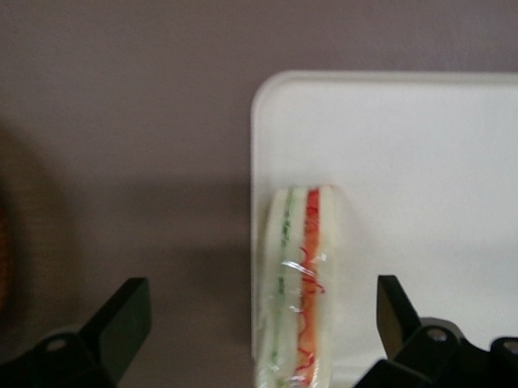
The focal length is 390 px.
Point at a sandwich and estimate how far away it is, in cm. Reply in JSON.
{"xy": [303, 279], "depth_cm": 26.7}
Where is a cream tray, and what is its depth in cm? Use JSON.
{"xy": [471, 178], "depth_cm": 31.4}
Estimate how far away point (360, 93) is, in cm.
31.2
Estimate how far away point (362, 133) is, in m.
0.315
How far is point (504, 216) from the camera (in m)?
0.315
